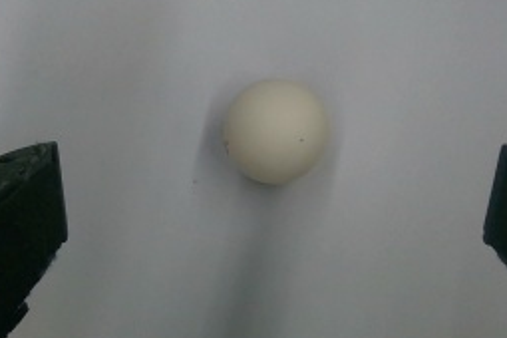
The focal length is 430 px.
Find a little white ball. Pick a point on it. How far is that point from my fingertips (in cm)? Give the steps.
Where the fingertips would meet: pixel (273, 158), depth ~ 11.4 cm
Little white ball: pixel (277, 130), depth ~ 15.5 cm
Forward = object depth - fingertip depth = 15.5 - 11.4 = 4.1 cm
Right of the fingertips ~ 0.5 cm
Down from the fingertips ~ -0.7 cm
Distance = sqrt(forward**2 + right**2 + down**2) = sqrt(4.1**2 + 0.5**2 + (-0.7)**2) = 4.2 cm
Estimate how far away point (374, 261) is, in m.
0.182
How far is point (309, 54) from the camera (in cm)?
20.0
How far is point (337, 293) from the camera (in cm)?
18.1
